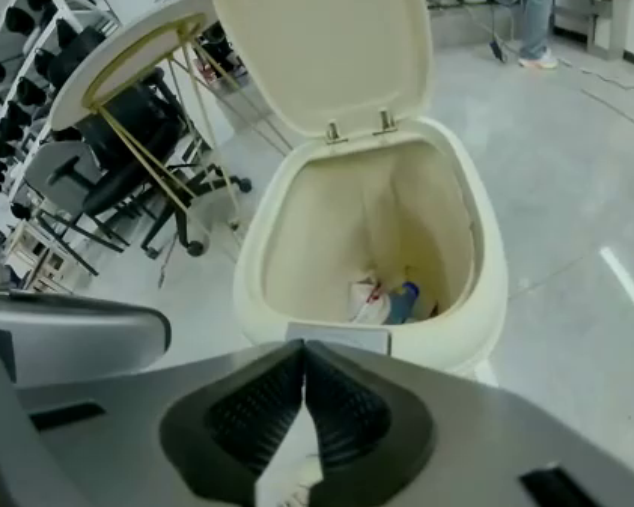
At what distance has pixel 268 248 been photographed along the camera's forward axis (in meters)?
0.22

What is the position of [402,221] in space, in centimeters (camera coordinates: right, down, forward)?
(14.3, -5.1, 36.1)

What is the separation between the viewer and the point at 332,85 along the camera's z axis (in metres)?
0.21

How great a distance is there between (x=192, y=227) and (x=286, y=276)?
3.306 feet

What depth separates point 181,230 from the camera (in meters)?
0.89

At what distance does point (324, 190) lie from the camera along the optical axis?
30.4cm

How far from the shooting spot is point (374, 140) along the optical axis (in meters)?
0.24

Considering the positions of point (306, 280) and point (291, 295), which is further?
point (306, 280)

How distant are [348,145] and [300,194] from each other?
0.281ft

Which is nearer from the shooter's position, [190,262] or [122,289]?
[190,262]

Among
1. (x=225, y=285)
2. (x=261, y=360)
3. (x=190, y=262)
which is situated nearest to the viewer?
(x=261, y=360)

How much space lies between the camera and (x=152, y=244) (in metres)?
1.15

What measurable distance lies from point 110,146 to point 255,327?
130.7 centimetres

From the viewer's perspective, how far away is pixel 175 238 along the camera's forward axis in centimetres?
108.0

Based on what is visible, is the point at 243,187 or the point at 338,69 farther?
the point at 243,187

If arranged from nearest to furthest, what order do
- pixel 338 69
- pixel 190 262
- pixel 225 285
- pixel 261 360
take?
1. pixel 261 360
2. pixel 338 69
3. pixel 225 285
4. pixel 190 262

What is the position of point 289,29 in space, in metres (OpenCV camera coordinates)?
(-0.026, -0.220, 0.160)

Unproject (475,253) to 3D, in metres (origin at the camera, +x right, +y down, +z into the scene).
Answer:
(0.109, 0.002, 0.139)

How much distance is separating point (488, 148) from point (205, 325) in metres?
1.18

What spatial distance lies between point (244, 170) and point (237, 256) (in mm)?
613

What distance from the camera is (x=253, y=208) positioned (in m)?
0.95

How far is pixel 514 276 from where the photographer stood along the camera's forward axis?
441 millimetres

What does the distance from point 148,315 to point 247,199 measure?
0.98 meters
